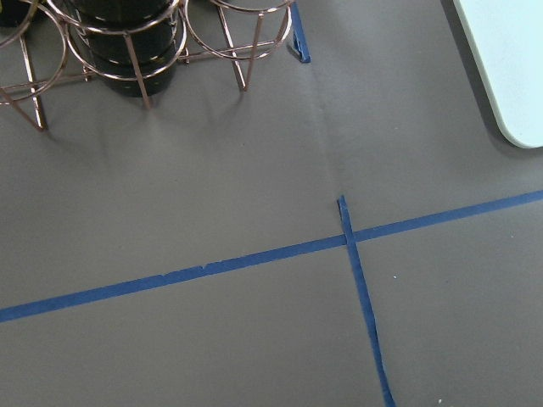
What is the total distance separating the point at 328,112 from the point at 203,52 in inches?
5.14

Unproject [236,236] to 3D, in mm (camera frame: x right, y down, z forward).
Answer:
(-31, 26, 342)

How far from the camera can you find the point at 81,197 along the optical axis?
12.70 inches

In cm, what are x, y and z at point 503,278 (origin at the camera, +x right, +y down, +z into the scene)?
(22.7, 7.1, 38.5)

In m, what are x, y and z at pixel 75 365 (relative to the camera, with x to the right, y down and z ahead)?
(-0.150, 0.122, 0.299)

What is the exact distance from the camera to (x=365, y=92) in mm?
394

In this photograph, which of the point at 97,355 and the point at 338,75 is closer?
the point at 97,355

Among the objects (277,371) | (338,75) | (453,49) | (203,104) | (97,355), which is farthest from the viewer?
(453,49)

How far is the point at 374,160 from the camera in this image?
38.2 cm

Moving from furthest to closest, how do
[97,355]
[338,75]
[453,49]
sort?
[453,49] > [338,75] > [97,355]

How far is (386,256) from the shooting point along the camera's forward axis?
1.199ft

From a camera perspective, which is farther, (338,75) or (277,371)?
(338,75)

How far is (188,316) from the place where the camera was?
0.322 meters

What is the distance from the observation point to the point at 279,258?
346 millimetres

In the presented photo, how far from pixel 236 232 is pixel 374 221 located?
0.427 ft

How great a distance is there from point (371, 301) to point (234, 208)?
0.486 feet

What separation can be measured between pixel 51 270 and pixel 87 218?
0.157 feet

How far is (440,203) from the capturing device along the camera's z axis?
38.7cm

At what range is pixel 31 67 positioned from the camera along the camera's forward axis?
0.333 meters

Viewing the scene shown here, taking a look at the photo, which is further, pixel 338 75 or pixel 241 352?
pixel 338 75

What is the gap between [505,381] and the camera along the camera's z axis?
366 mm

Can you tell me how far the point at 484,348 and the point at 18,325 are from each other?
0.399 meters

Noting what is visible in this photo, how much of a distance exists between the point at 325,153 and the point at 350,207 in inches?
2.19
